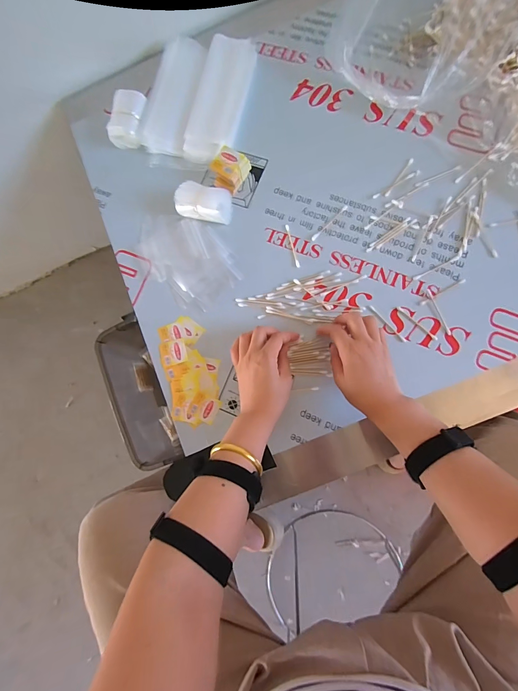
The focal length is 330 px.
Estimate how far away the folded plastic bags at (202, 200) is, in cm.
52.2
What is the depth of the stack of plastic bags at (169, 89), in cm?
54.7
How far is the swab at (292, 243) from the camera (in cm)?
51.5
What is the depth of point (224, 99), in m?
0.537
